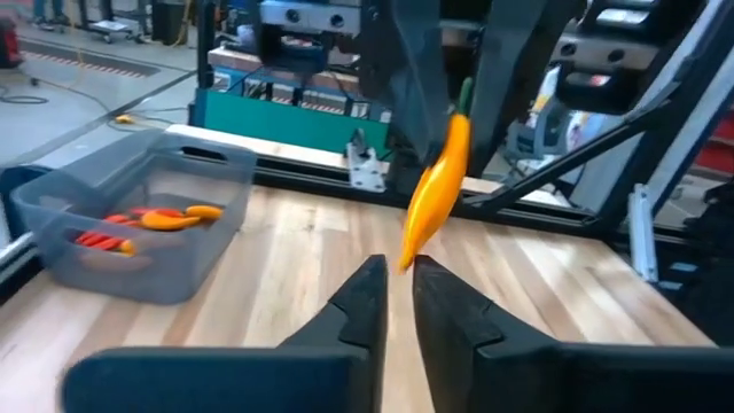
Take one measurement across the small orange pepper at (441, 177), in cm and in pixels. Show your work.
Actual size ≈ 1.2 cm
Endpoints: (424, 170), (461, 186)
Size in the image = √((461 - 424)² + (186 - 170)²) = 40 px
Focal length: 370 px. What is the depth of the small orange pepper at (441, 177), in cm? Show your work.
Distance from the camera = focal length × actual size / size in the image = 370 × 1.2 / 40 = 11.1 cm
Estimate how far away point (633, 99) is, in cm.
17.2
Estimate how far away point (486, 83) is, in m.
0.119
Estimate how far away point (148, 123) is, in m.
2.820
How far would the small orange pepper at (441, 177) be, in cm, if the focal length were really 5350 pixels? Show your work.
Distance from the camera = focal length × actual size / size in the image = 5350 × 1.2 / 40 = 160.5 cm
